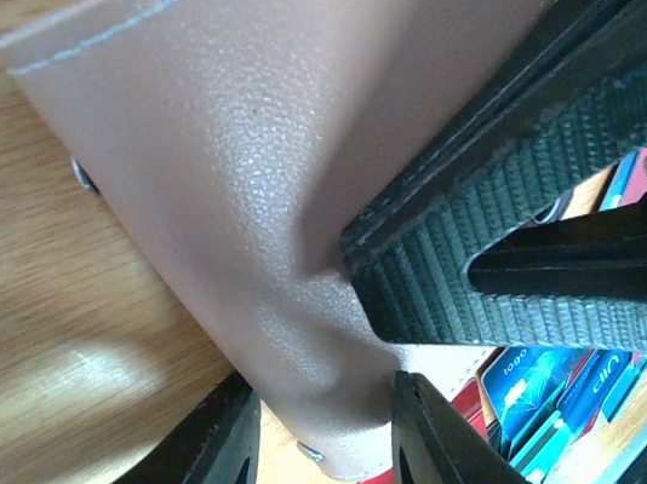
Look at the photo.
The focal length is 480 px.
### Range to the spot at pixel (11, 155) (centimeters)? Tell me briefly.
Relative to the camera, the spot at pixel (11, 155) sits at a depth of 5.7 cm.

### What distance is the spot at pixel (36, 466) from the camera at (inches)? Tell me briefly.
Relative to the camera, the spot at pixel (36, 466) sits at a depth of 3.0 in.

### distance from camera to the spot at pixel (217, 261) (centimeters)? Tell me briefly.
The camera sees the spot at pixel (217, 261) at a depth of 6.7 cm.

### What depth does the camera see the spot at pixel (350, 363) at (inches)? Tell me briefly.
From the viewpoint of this photo, the spot at pixel (350, 363) is 3.3 in away.

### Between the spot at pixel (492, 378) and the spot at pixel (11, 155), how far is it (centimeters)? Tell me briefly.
From the spot at pixel (11, 155) to the spot at pixel (492, 378) it is 15.2 cm.

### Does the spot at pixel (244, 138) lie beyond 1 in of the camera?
Yes.

